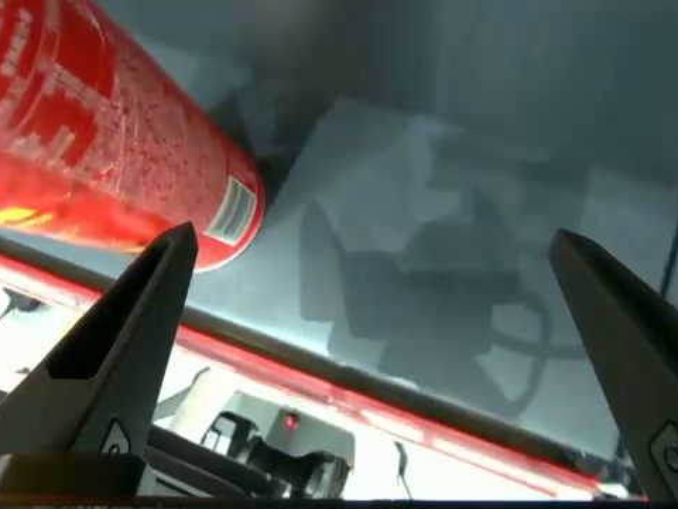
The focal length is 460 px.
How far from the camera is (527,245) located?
0.21 metres

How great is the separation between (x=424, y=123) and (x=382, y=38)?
0.176ft

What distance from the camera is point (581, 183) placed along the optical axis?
0.709 ft

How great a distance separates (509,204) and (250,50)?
0.526 ft

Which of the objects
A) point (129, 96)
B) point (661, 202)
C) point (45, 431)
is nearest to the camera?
point (45, 431)

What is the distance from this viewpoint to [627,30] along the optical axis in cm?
22.6

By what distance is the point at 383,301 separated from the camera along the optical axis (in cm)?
21.8

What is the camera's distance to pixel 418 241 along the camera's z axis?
221 mm

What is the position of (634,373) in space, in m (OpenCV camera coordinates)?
(0.056, 0.023, 0.087)

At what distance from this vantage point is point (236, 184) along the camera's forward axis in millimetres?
200

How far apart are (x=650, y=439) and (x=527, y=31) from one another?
21.4cm

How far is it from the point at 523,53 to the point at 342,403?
19.6 cm

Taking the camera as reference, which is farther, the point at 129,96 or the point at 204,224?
the point at 204,224

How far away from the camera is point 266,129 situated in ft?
0.80

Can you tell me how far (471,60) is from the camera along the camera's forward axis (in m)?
0.23

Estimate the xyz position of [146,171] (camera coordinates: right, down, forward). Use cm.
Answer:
(-5.8, -2.5, 13.9)

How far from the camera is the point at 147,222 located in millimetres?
155

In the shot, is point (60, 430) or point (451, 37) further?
point (451, 37)

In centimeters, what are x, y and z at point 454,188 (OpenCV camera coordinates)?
(5.6, -3.2, 22.4)

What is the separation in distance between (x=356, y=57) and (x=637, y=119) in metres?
0.14

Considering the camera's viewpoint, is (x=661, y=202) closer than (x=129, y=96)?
No

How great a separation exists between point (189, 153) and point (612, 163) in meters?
0.19

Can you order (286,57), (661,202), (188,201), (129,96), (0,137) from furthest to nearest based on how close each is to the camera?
(286,57), (661,202), (188,201), (129,96), (0,137)
